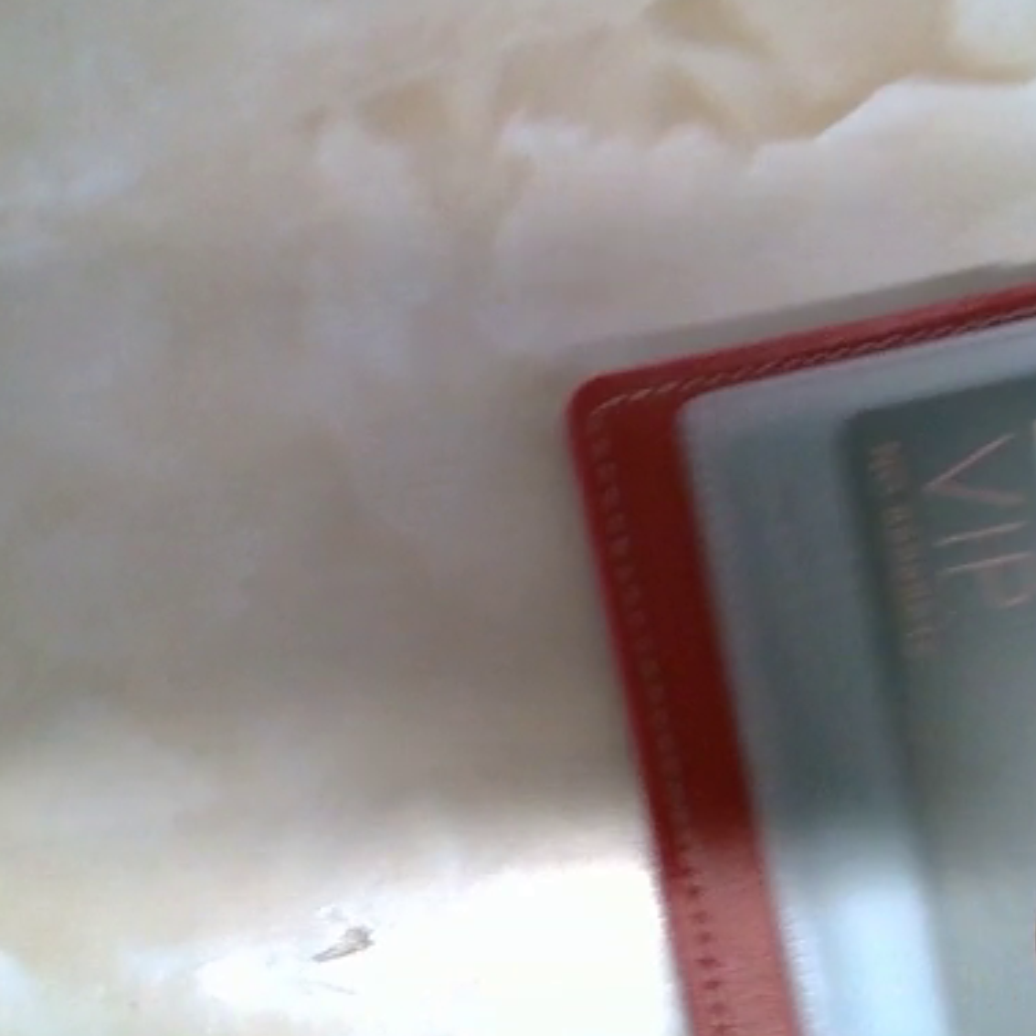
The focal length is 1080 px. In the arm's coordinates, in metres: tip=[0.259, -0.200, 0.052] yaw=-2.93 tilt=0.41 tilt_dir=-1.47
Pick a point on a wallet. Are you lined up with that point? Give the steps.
Wallet: at (634, 700)
Where the gripper would land: (492, 751)
Error right in the image ≈ 0.017 m
Error up in the image ≈ 0.008 m
Image right, in the arm's axes = (cos(yaw), sin(yaw)) = (cos(-2.93), sin(-2.93)) = (-0.978, -0.210)
Image up, in the arm's axes = (-sin(yaw), cos(yaw)) = (0.210, -0.978)
Move = error right · image right + error up · image up = 0.017 · (-0.978, -0.210) + 0.008 · (0.210, -0.978) = (-0.015, -0.011) m
New position = tip + move = (0.259, -0.200) + (-0.015, -0.011) = (0.244, -0.211) m
Length of the move = √((-0.015)² + (-0.011)²) = 0.019 m
Lined up (within 0.02 m)? 0.019 < 0.02, so yes
